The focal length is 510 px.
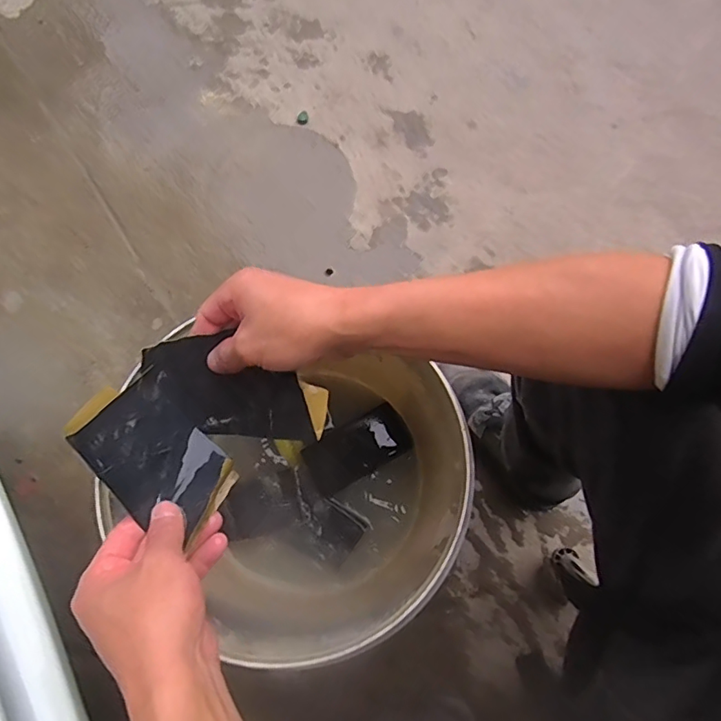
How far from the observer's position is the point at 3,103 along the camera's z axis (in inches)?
37.78

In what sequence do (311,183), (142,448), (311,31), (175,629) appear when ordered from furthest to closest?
(311,31), (311,183), (142,448), (175,629)

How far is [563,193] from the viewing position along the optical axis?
0.894m

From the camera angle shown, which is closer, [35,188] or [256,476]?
[256,476]

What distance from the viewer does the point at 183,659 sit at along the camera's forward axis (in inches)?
10.59

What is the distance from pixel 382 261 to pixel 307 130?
299 millimetres

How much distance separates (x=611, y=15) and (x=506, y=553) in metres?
1.050

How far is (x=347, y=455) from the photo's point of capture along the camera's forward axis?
658 mm

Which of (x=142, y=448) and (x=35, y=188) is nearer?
(x=142, y=448)

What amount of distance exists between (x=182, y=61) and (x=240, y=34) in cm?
12.7

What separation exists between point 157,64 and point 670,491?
1.097 m

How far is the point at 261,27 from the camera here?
1006 millimetres

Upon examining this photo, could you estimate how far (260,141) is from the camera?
3.056 feet

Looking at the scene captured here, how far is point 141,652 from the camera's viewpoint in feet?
0.883

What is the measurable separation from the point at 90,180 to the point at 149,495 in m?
0.781

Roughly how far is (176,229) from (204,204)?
0.066 meters

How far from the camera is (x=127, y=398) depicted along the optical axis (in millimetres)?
337

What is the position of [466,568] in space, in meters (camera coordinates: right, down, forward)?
(0.152, 0.299, 0.729)

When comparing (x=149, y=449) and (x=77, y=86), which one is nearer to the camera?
(x=149, y=449)

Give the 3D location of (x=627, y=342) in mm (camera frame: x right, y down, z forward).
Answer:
(145, -10, 275)

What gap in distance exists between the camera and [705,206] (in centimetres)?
89.5

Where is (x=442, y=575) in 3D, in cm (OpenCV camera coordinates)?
(6.4, 16.6, 39.2)

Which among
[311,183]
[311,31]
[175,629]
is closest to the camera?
[175,629]
